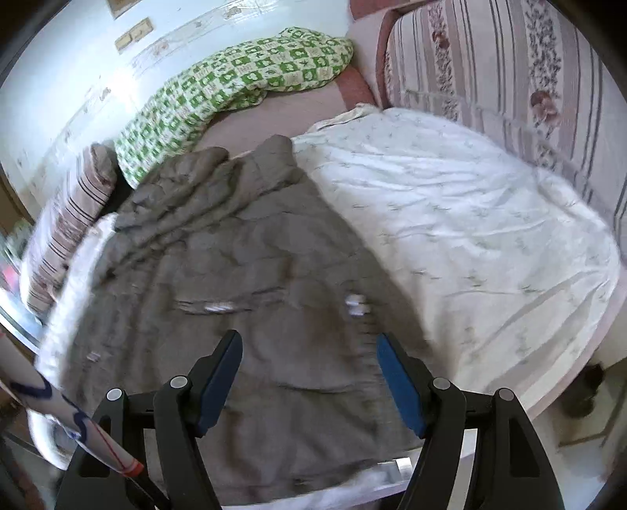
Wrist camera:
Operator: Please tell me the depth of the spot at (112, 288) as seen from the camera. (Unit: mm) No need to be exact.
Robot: 323 millimetres, roughly.
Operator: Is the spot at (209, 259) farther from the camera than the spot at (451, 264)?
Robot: yes
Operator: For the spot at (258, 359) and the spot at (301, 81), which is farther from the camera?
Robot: The spot at (301, 81).
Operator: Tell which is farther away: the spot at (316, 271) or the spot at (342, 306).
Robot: Looks like the spot at (316, 271).
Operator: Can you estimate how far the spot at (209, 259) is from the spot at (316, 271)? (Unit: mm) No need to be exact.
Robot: Approximately 146 millimetres.
